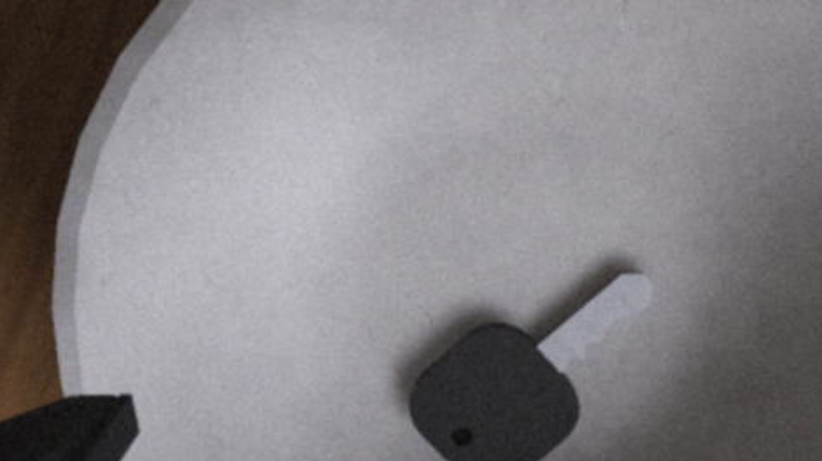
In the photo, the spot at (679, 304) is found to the right of the gripper.
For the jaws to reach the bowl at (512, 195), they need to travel 0.2 cm left, 1.3 cm up and 4.9 cm forward.
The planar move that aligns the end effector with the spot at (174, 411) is 5.8 cm left and 1.6 cm down.
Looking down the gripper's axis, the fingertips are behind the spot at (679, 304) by 4.6 cm.
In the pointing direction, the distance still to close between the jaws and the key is 4.0 cm.
